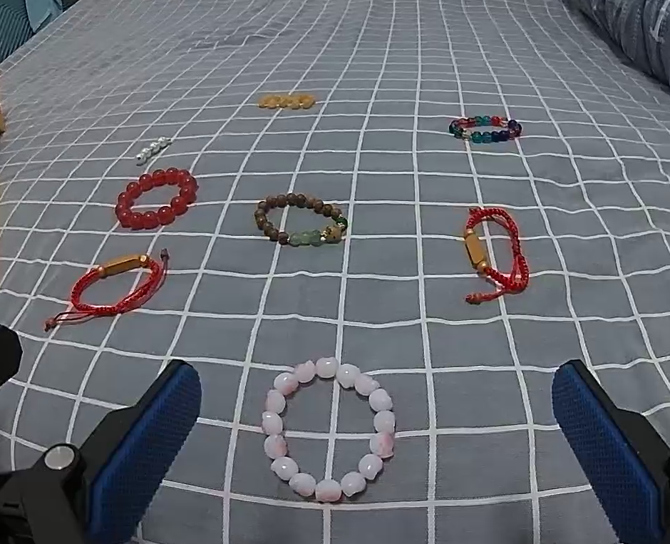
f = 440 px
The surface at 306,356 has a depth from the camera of 24.3 centimeters.
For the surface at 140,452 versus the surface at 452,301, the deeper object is the surface at 452,301.
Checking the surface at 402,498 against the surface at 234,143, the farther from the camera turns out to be the surface at 234,143.
